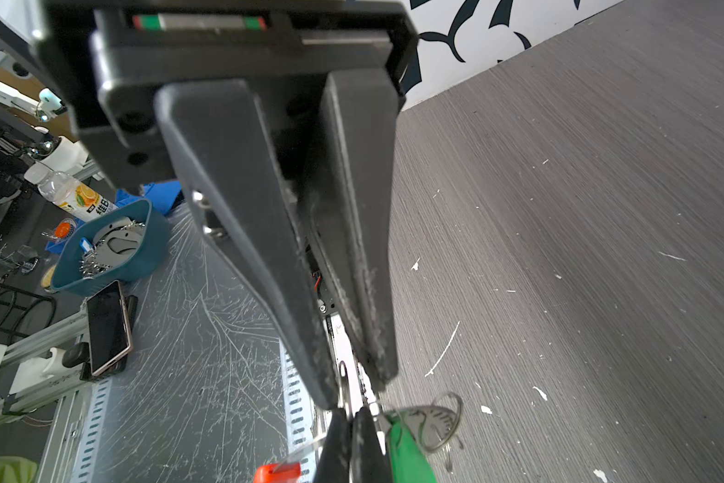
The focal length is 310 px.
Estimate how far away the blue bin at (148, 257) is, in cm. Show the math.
True size: about 25.7 cm
Edge pixels: (53, 274), (169, 226)
Size in pixels = sqrt((169 - 53)^2 + (274 - 226)^2) = 126 px
Depth = focal length * true size / size in pixels = 310 * 25.7 / 126 = 63.2 cm
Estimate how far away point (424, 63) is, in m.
0.640
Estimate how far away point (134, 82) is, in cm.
6.7
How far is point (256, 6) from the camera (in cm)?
8.5
